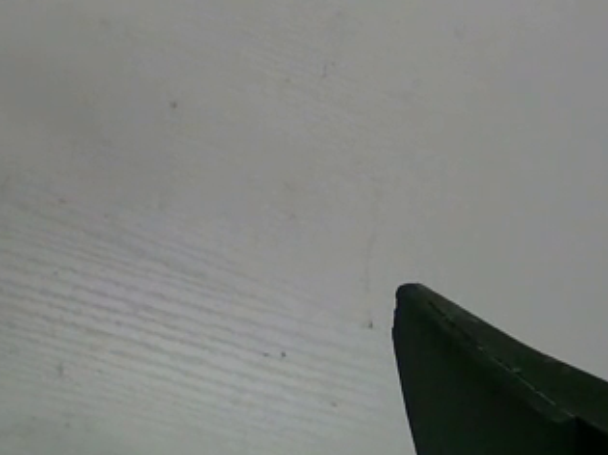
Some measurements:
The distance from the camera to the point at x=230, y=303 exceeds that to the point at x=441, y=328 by 18.2 centimetres.
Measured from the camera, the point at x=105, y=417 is 27.4 centimetres away.
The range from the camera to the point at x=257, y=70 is 33.9 centimetres.
